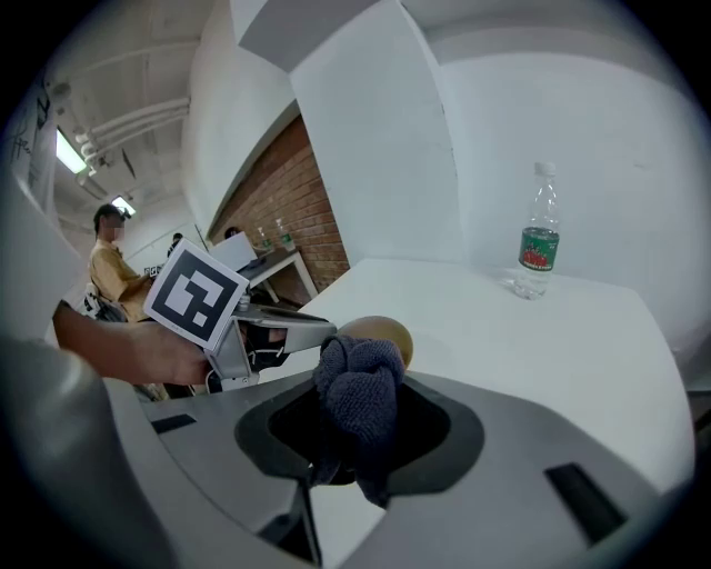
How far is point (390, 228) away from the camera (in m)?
0.484

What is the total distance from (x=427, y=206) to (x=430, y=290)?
21.4 cm

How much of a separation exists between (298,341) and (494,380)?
0.257 metres

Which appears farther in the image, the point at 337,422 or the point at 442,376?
the point at 442,376

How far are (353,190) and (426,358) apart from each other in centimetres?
47.9

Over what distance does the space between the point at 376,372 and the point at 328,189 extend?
584 mm

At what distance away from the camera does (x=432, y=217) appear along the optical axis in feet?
1.292

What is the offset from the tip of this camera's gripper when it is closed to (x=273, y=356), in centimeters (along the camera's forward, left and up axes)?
(7.2, 9.6, -3.4)

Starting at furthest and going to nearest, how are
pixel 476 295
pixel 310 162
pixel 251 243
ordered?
pixel 251 243, pixel 310 162, pixel 476 295

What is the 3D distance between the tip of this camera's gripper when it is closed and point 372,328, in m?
0.100

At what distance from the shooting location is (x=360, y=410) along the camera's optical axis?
6.7 cm

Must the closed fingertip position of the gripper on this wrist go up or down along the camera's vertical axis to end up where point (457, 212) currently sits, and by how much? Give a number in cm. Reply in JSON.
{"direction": "up", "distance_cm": 22.2}

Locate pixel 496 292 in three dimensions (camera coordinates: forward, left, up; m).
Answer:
(0.285, -0.274, -0.019)

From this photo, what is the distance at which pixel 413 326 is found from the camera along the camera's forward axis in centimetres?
28.7

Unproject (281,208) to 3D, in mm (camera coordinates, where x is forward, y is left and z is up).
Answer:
(1082, 562, 538)

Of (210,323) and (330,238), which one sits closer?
(210,323)

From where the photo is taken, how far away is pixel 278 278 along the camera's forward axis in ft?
6.000

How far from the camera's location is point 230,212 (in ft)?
5.843

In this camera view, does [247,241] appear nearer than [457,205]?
No

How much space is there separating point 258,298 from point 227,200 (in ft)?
5.073

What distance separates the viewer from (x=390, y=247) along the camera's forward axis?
0.521 metres

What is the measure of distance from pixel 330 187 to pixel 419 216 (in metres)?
0.308

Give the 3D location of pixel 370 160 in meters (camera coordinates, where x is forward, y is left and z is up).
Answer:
(0.389, -0.027, 0.327)

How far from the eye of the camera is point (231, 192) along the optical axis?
4.405ft

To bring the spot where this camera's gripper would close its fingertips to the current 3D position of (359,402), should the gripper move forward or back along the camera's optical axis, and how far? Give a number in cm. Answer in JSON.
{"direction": "back", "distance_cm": 3.8}

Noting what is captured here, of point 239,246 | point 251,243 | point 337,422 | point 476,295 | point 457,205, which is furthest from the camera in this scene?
point 251,243

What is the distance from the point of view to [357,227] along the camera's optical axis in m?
0.551
